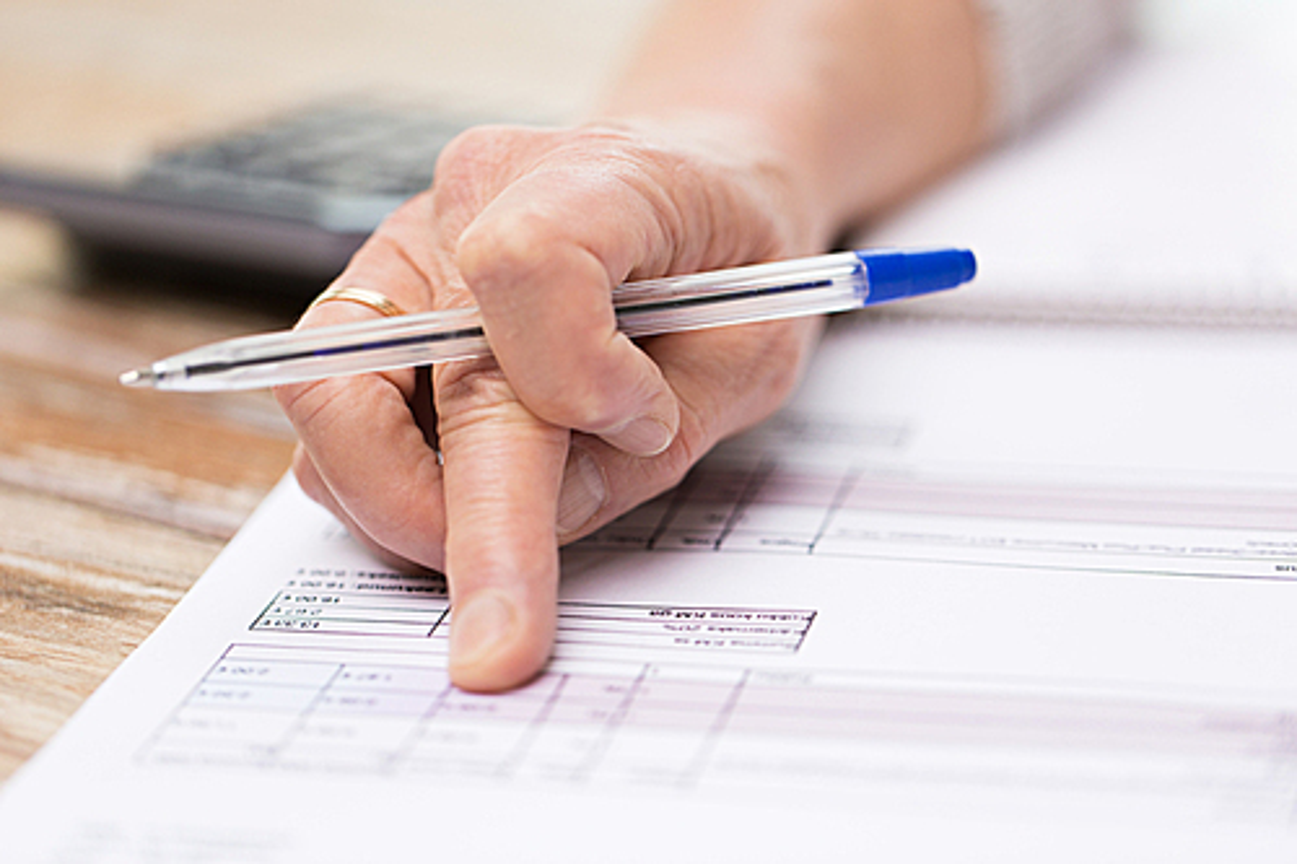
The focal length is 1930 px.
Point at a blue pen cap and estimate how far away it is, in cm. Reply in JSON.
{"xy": [914, 271], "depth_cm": 31.5}
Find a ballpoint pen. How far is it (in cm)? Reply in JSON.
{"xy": [629, 304], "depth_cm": 28.9}
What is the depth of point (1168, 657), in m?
0.27
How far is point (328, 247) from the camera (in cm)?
39.0
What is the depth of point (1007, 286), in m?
0.39
